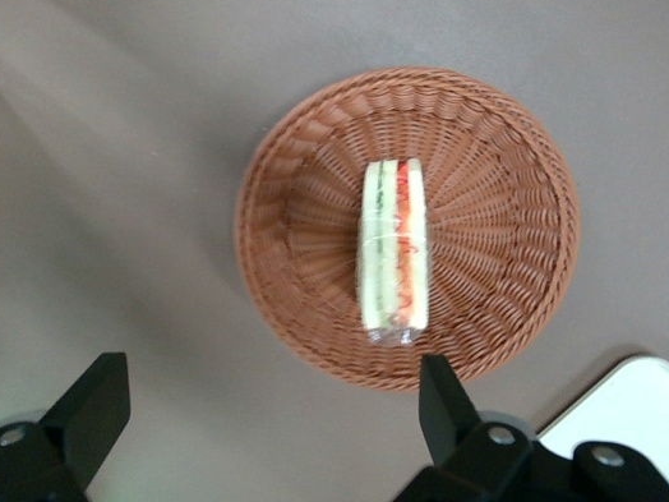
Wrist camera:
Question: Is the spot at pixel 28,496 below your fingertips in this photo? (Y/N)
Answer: Y

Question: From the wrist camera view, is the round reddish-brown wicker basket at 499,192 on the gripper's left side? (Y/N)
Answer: N

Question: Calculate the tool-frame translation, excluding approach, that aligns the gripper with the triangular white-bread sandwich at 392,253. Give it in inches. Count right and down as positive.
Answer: (2.9, 1.0)

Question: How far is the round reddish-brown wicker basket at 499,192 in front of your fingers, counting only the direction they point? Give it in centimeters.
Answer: 29.1

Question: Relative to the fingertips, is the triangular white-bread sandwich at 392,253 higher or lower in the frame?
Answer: higher

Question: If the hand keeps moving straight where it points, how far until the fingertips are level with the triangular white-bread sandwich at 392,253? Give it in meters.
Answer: 0.224

